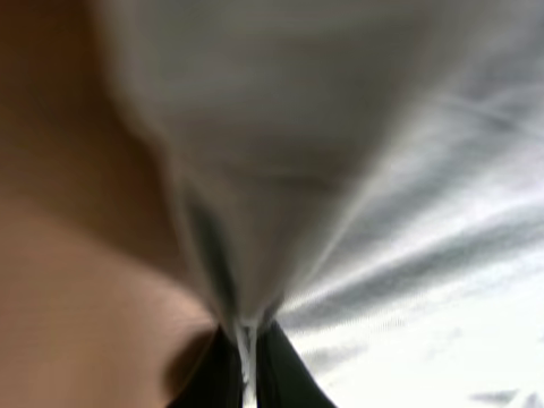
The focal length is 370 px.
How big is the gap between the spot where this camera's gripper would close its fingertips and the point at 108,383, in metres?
0.044

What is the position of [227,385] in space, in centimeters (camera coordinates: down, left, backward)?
(3.1, 0.8, -6.1)

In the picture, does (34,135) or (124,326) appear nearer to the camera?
(34,135)

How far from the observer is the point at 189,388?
2.34 inches

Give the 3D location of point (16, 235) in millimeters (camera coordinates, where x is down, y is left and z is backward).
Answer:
(6, 48, -66)

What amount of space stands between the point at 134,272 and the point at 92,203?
0.018 metres

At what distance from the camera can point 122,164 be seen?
64 mm

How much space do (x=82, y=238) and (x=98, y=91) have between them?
0.029 metres

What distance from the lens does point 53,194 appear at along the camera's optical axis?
0.064 metres

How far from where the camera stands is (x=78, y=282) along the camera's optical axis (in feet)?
0.247

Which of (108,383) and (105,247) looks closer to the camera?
(105,247)

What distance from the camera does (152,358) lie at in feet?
0.314

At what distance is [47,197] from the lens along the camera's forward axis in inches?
2.51

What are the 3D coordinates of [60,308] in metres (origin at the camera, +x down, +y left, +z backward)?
(0.023, 0.047, -0.079)

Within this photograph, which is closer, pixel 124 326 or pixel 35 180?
pixel 35 180

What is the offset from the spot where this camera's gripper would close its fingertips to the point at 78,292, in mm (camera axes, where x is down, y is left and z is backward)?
(-15, 35, 18)

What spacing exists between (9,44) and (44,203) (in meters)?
0.027

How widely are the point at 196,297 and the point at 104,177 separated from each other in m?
0.036

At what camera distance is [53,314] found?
0.262ft

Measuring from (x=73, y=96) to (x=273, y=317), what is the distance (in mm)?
67

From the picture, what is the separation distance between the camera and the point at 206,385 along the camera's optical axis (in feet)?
0.198

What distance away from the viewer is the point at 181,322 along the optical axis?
0.089 meters

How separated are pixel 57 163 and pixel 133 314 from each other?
40mm
